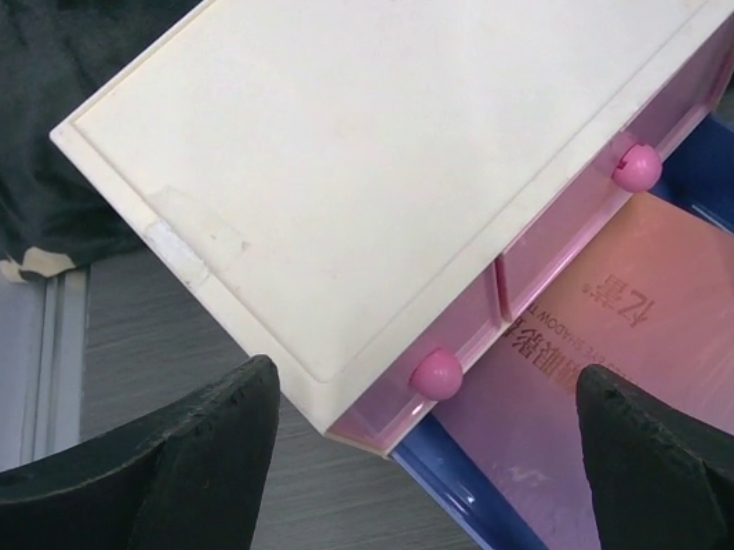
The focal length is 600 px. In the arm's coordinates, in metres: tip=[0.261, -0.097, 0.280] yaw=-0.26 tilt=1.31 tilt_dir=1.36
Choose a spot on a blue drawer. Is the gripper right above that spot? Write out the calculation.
Blue drawer: pixel (723, 171)
Where the gripper would land: (438, 400)
Offset right in the picture ≈ 0.139 m
Offset up in the picture ≈ 0.158 m
Picture right, in the arm's axes = (cos(yaw), sin(yaw)) = (cos(-0.26), sin(-0.26)) = (0.966, -0.257)
Picture up, in the arm's axes = (-sin(yaw), cos(yaw)) = (0.257, 0.966)
Move = offset right × picture right + offset up × picture up = 0.139 × (0.966, -0.257) + 0.158 × (0.257, 0.966) = (0.175, 0.117) m
Target = tip + move = (0.261, -0.097) + (0.175, 0.117) = (0.436, 0.020) m
Length of the move = √(0.175² + 0.117²) = 0.211 m
Lined up (within 0.02 m)? 0.211 ≥ 0.02, so no
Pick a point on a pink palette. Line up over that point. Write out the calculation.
Pink palette: pixel (646, 312)
Where the gripper would land: (438, 400)
Offset right in the picture ≈ 0.076 m
Offset up in the picture ≈ 0.055 m
Picture right, in the arm's axes = (cos(yaw), sin(yaw)) = (cos(-0.26), sin(-0.26)) = (0.966, -0.257)
Picture up, in the arm's axes = (-sin(yaw), cos(yaw)) = (0.257, 0.966)
Move = offset right × picture right + offset up × picture up = 0.076 × (0.966, -0.257) + 0.055 × (0.257, 0.966) = (0.088, 0.034) m
Target = tip + move = (0.261, -0.097) + (0.088, 0.034) = (0.349, -0.063) m
Length of the move = √(0.088² + 0.034²) = 0.094 m
Lined up before moving (within 0.02 m)? 0.094 ≥ 0.02, so no
